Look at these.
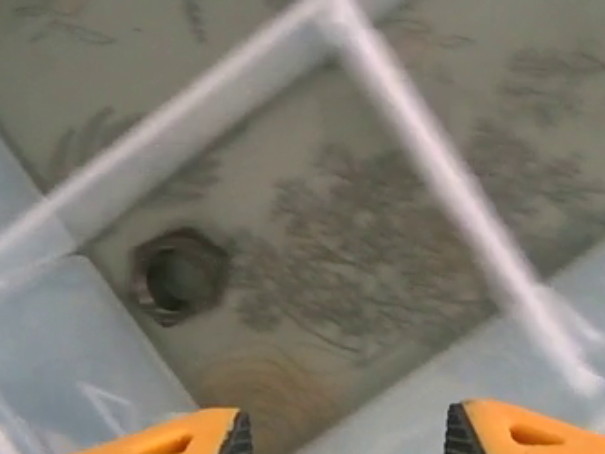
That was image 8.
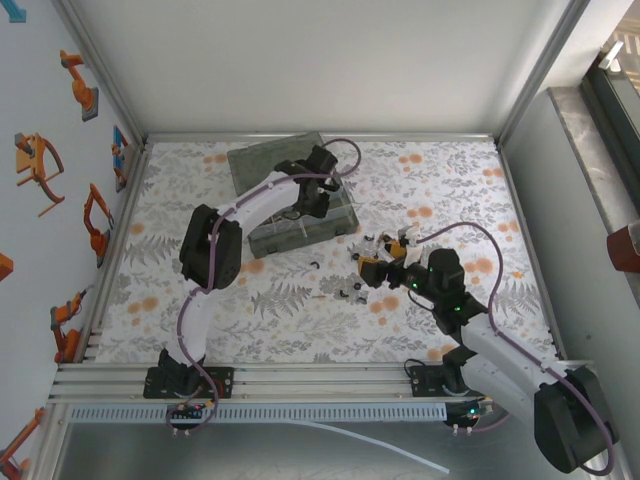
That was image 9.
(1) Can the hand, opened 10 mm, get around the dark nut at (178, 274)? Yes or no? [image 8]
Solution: No.
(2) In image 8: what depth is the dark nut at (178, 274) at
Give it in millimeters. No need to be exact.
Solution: 152
